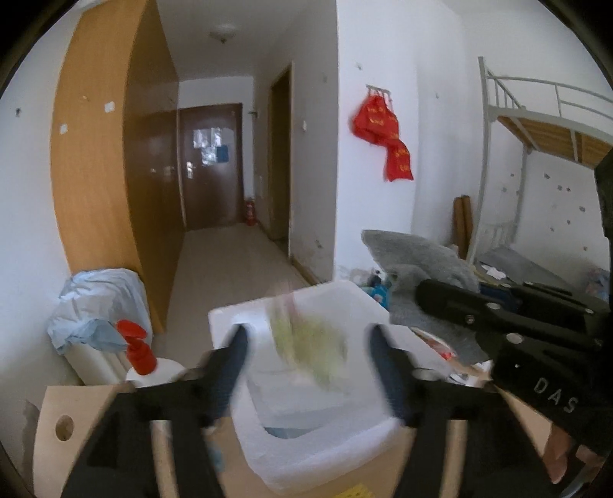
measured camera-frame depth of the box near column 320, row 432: 0.12 m.
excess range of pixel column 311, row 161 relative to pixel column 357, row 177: 0.23 m.
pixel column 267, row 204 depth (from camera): 2.90 m.
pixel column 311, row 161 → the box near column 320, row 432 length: 1.74 m.
